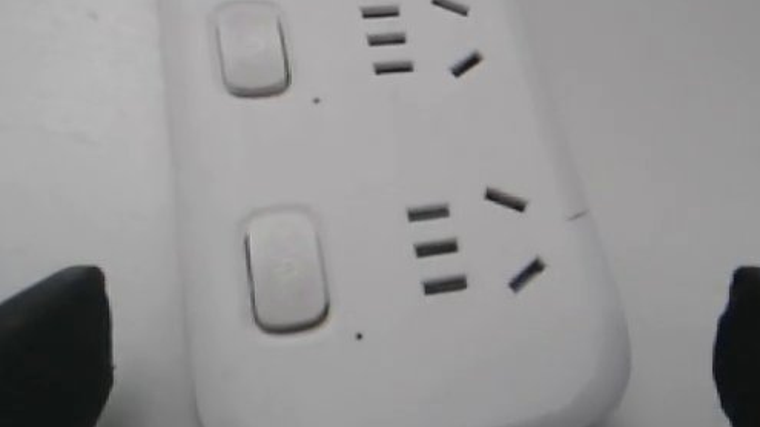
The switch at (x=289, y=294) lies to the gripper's left.
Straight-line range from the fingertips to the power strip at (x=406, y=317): 0.006 m.
